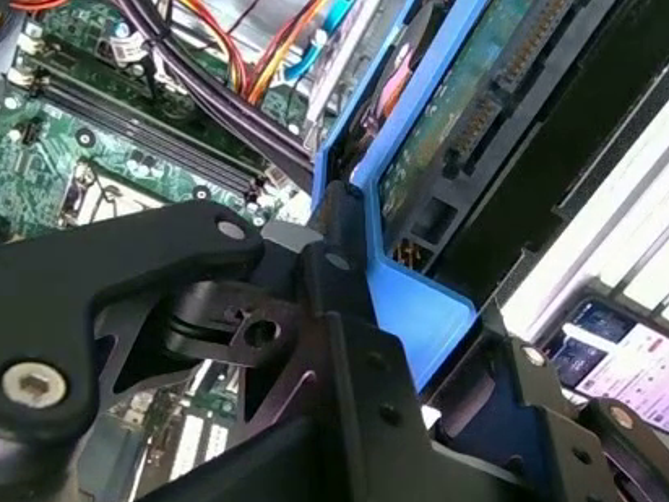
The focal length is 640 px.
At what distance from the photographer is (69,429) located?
0.07 metres

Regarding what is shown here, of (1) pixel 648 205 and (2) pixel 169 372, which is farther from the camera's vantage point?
(1) pixel 648 205

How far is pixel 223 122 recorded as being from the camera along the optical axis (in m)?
0.32

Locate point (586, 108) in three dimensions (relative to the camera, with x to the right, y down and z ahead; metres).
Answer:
(0.048, -0.027, 0.123)

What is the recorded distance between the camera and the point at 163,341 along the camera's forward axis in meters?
0.10

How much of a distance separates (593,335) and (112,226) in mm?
435

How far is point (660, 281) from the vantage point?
1.506ft

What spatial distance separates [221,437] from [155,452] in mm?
58

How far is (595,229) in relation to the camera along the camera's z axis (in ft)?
1.44

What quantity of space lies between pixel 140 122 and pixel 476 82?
10.93 inches

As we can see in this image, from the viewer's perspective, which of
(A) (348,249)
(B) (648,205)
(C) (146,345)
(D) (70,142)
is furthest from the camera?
(B) (648,205)

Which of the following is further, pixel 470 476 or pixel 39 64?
pixel 39 64

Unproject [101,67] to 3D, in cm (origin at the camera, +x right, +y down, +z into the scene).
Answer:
(-12.7, -10.0, 36.0)

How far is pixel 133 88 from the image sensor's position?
35.7cm

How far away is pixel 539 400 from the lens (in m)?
0.11

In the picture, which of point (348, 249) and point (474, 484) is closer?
point (474, 484)

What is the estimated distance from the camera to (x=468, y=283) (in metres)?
0.14

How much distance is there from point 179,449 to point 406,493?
0.41 m

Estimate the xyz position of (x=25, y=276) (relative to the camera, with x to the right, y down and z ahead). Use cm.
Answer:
(-3.8, 0.3, 8.0)

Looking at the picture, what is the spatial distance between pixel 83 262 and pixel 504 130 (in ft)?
0.27

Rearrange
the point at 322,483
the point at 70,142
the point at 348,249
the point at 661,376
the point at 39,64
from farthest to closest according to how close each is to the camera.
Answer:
the point at 661,376
the point at 70,142
the point at 39,64
the point at 348,249
the point at 322,483

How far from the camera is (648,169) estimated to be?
1.375ft

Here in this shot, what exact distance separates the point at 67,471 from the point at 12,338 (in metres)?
0.02
